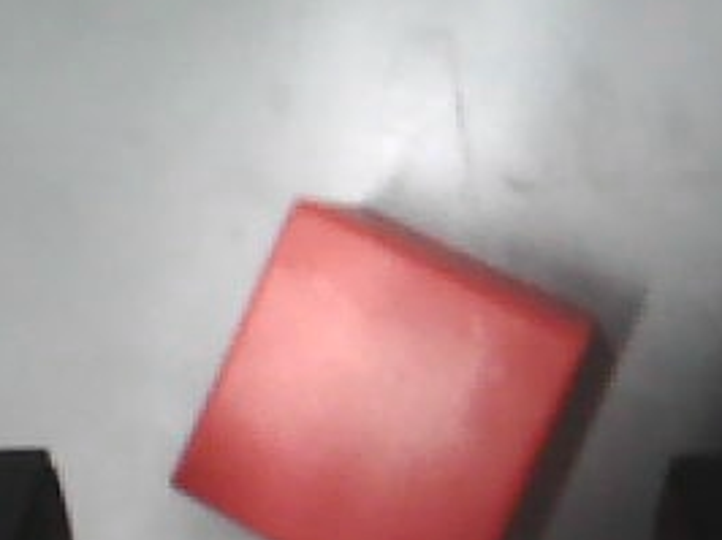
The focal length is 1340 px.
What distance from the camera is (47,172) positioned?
0.678 ft

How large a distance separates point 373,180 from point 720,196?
4.7 centimetres

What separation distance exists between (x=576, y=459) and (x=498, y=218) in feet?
0.114

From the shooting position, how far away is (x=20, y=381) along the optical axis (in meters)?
0.207

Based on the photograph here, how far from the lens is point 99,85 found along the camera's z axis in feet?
0.668

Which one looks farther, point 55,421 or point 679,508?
point 55,421

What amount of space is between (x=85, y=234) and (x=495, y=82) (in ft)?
0.220

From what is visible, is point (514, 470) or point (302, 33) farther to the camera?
point (302, 33)

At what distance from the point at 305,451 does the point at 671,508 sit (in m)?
0.048

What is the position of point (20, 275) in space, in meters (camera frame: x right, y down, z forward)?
(-0.053, 0.001, 0.208)

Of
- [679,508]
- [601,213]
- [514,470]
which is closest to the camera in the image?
[679,508]

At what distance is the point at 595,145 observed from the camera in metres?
0.184

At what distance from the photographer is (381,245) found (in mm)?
149

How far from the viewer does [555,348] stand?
0.144m

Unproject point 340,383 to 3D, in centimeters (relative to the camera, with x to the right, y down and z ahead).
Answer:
(-0.2, 1.2, 14.8)

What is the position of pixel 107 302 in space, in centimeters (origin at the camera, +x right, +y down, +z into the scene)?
(-3.9, 0.5, 20.5)

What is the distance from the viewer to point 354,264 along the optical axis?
149mm

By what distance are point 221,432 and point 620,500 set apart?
6.3 cm

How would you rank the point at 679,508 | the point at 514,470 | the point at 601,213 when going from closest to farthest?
the point at 679,508
the point at 514,470
the point at 601,213

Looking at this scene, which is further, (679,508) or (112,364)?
(112,364)

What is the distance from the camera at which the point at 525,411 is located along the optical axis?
0.144 m

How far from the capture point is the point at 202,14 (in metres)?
0.198

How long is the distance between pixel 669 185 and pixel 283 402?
6.5cm
